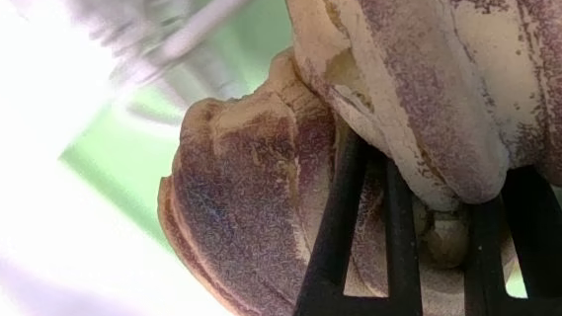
farther from lens, the spot at x=266, y=103 or the spot at x=535, y=112:
the spot at x=266, y=103
farther object (the spot at x=189, y=14 | the spot at x=554, y=122):
the spot at x=189, y=14
the spot at x=206, y=185 camera range:
0.123 meters
distance from camera to the spot at x=324, y=24:
0.091 meters
the spot at x=480, y=67 depth:
0.081 meters
